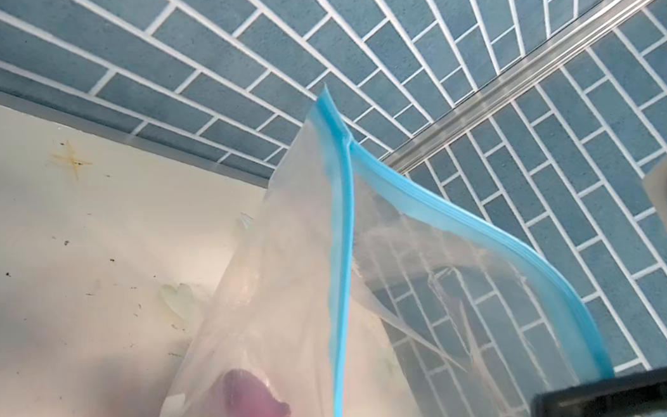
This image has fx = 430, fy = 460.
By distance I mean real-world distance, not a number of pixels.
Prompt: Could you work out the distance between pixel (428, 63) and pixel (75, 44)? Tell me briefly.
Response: Straight line: 405 mm.

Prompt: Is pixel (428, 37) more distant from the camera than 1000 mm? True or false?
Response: false

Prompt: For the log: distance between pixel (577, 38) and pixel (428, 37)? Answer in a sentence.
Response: I'd say 277 mm.

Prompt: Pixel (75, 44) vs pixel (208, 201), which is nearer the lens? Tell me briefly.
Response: Going with pixel (75, 44).

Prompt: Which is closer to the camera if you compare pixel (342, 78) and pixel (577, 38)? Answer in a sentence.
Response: The closer one is pixel (342, 78).

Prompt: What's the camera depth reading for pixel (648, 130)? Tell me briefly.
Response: Estimated at 598 mm.

